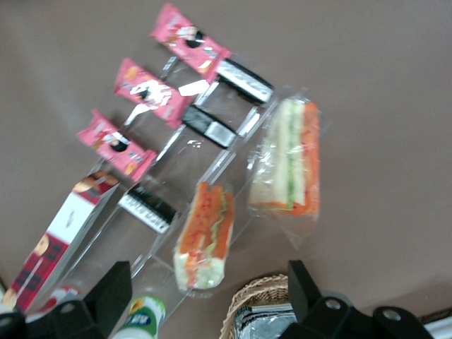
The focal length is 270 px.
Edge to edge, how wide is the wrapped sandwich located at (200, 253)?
48 mm or so.

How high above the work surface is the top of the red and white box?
Its top is 114 mm up.

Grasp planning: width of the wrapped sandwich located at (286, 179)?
Something like 71 mm.

